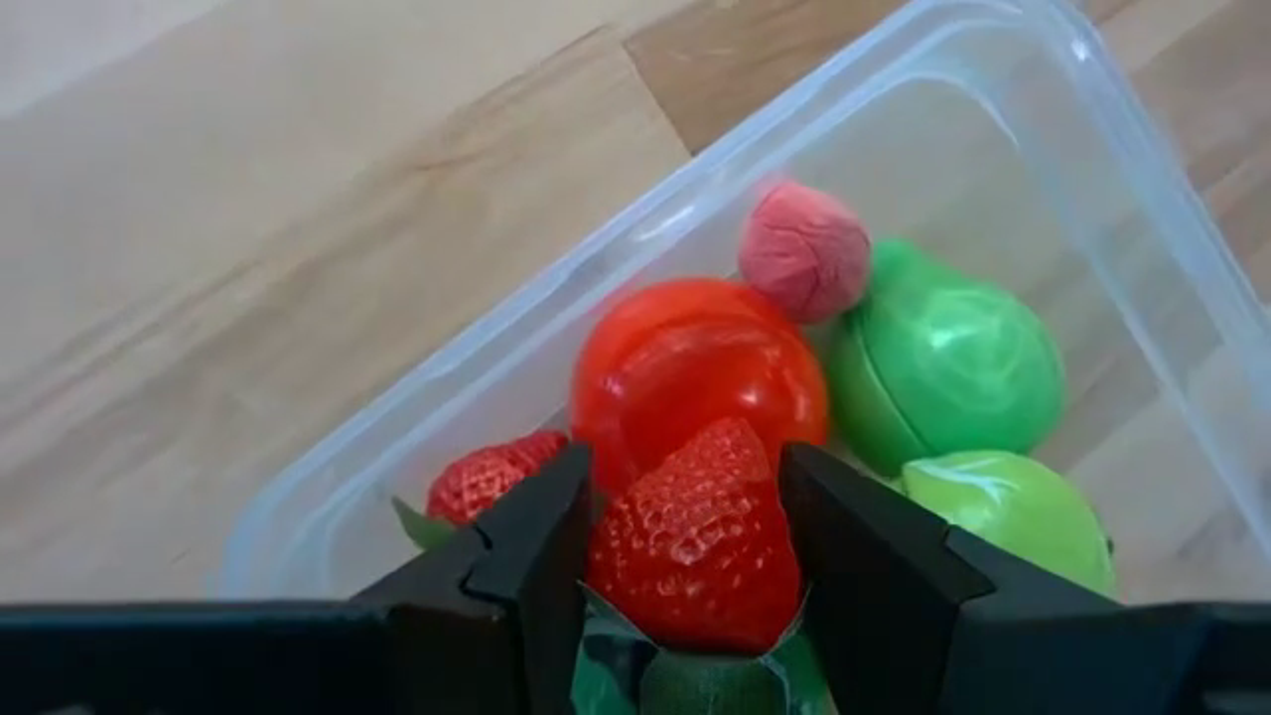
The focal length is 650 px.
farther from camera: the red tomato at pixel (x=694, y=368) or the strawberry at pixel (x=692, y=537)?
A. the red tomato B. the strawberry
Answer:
A. the red tomato
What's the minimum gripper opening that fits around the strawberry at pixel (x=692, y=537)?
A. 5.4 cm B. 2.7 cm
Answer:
B. 2.7 cm
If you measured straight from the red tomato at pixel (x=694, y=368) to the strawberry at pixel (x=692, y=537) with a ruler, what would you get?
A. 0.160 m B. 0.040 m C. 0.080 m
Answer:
B. 0.040 m
